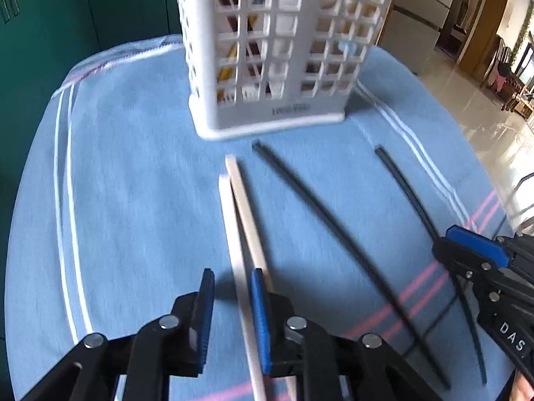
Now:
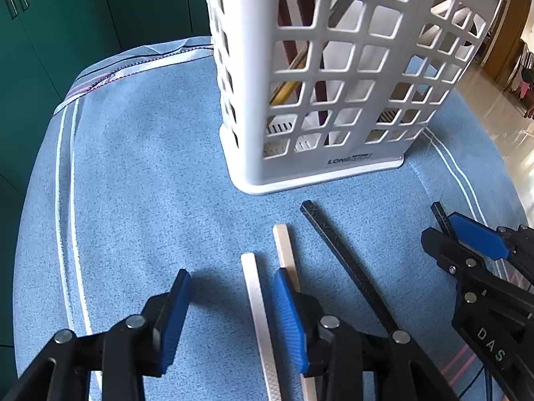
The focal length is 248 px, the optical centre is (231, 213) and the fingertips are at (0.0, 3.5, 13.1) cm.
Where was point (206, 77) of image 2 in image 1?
[180, 65]
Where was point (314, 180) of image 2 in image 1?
[263, 128]
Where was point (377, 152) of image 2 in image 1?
[314, 103]
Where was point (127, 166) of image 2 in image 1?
[116, 127]
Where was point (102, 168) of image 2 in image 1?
[95, 131]
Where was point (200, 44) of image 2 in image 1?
[175, 40]
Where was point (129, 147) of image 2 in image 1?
[118, 113]
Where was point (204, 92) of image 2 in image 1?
[177, 76]
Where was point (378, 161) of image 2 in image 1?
[319, 115]
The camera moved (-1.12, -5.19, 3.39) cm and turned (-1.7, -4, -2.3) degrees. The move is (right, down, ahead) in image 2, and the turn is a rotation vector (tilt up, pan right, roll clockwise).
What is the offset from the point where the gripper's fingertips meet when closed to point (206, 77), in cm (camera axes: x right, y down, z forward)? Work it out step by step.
Same point in image 1: (180, 65)
Lens distortion: too large to triangulate
Depth ≈ 20.0 cm
Right of the camera ≈ -2.3 cm
Down from the camera ≈ -12.4 cm
Offset = (right, down, depth) - fingertips = (-2.3, -12.4, 20.0) - (0.0, 3.5, 13.1) = (-2.3, -15.9, 6.9) cm
Between the fingers? no
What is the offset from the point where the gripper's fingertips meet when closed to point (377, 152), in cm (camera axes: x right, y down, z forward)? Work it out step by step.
Same point in image 1: (314, 103)
Lens distortion: too large to triangulate
Depth ≈ 14.0 cm
Right of the camera ≈ 9.6 cm
Down from the camera ≈ -4.1 cm
Offset = (right, down, depth) - fingertips = (9.6, -4.1, 14.0) - (0.0, 3.5, 13.1) = (9.6, -7.6, 0.9) cm
Between the fingers? no
